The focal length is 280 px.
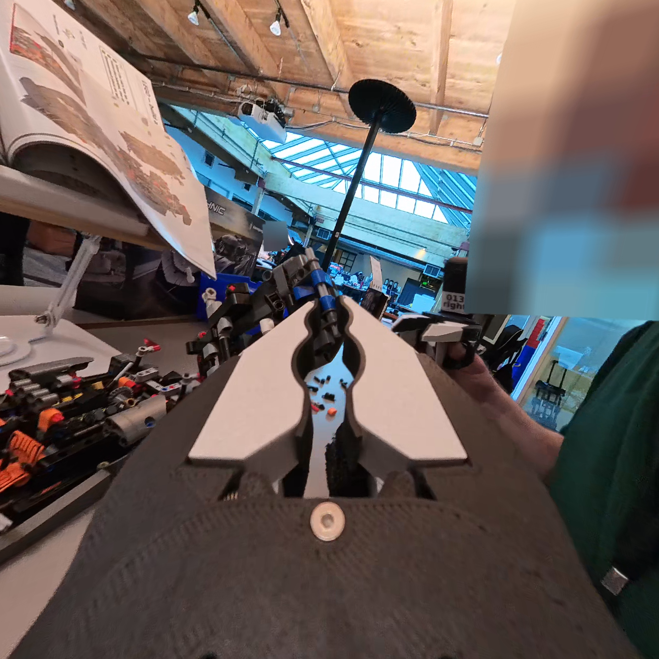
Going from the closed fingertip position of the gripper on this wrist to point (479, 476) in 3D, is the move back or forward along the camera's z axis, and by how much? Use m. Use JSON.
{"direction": "back", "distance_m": 0.092}

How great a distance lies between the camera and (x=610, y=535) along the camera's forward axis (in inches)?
8.55

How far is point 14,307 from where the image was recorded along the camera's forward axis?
37.8 cm

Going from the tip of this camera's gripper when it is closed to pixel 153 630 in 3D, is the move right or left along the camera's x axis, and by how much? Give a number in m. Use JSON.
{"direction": "left", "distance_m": 0.024}

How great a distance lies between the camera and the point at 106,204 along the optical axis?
0.890ft

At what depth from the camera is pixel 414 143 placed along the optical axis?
13.303 ft

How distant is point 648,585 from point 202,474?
0.300m

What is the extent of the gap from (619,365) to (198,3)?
5496 millimetres

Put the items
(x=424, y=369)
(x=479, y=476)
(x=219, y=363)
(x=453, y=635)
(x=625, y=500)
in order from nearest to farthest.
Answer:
1. (x=453, y=635)
2. (x=479, y=476)
3. (x=424, y=369)
4. (x=219, y=363)
5. (x=625, y=500)

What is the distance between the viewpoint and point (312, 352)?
107 millimetres

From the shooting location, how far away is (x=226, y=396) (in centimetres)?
7.9

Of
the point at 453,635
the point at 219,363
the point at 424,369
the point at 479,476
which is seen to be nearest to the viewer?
the point at 453,635

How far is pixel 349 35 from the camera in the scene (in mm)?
3137

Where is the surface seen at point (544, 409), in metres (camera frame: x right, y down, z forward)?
(2.816, 1.043, 3.615)

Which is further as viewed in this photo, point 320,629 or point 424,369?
point 424,369

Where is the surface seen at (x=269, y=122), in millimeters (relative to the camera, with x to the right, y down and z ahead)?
(-902, -3119, 4163)

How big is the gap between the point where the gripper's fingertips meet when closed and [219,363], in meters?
0.084

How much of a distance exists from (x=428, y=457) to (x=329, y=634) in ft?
0.120

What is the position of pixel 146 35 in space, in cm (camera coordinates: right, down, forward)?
(-296.5, -475.1, 446.8)

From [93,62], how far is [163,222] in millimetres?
228

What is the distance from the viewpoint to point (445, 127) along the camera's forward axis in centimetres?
386.2

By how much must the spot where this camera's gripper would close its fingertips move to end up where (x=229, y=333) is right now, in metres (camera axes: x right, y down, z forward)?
(-0.065, 0.018, 0.027)

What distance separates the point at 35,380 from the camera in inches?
8.30

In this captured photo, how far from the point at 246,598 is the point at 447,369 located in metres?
0.342

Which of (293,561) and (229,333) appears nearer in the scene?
(293,561)

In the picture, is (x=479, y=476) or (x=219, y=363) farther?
(x=219, y=363)

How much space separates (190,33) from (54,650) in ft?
20.469
